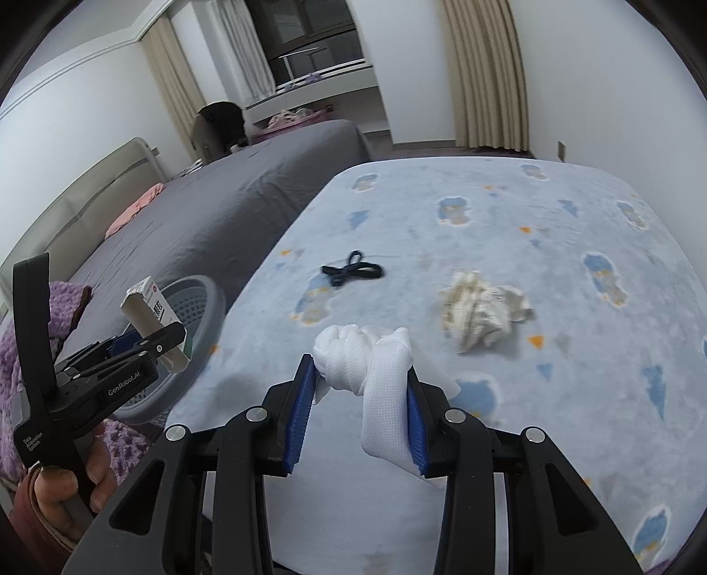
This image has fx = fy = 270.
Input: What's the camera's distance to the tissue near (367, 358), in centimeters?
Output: 10.7 centimeters.
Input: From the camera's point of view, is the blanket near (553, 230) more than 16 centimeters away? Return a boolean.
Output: True
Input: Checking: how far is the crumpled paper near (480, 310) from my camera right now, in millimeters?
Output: 199 millimeters.
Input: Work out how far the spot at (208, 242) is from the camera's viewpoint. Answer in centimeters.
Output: 57.6 centimeters.
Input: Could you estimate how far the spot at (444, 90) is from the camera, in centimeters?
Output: 141.7 centimeters.
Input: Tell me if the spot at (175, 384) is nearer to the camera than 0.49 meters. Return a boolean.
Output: True
